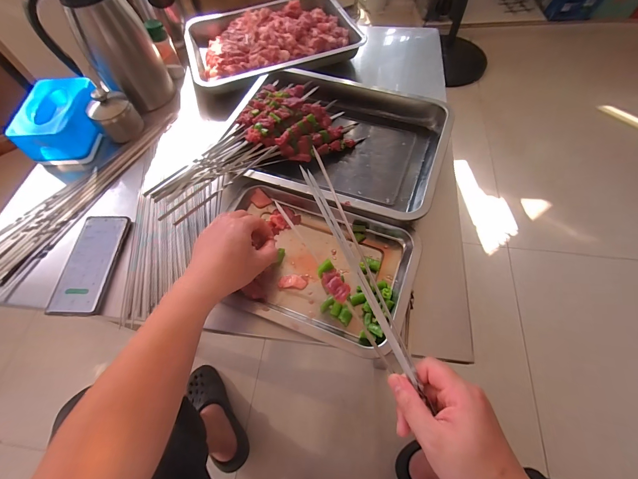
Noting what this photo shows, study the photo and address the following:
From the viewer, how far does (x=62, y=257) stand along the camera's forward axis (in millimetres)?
500

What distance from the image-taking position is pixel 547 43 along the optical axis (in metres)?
1.768

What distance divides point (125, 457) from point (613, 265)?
141.1cm

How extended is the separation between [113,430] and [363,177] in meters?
0.475

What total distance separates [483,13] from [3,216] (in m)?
2.426

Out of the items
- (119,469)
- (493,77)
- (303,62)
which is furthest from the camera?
(493,77)

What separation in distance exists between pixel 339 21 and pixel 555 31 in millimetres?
1801

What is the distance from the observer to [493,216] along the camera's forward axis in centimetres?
117.2

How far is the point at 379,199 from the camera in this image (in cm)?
50.9

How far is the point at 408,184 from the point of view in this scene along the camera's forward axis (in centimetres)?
51.9

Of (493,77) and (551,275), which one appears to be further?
(493,77)

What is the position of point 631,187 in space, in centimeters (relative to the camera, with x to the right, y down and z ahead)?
(146.5, -24.6, 139.8)

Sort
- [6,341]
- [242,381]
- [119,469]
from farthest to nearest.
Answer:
[6,341] → [242,381] → [119,469]

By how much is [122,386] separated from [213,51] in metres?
0.695

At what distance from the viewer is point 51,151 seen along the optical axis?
1.788ft

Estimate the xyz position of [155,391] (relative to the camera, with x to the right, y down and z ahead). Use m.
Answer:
(-0.171, 0.159, 0.312)

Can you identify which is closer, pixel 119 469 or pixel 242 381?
pixel 119 469

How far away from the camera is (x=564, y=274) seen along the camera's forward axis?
41.28 inches

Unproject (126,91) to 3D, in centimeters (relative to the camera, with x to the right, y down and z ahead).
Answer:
(-39.6, -30.4, 61.4)

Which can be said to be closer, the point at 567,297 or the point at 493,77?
the point at 567,297

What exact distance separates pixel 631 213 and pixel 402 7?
1.760 m

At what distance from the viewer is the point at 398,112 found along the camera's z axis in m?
0.601

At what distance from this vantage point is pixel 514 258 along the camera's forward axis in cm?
108.7
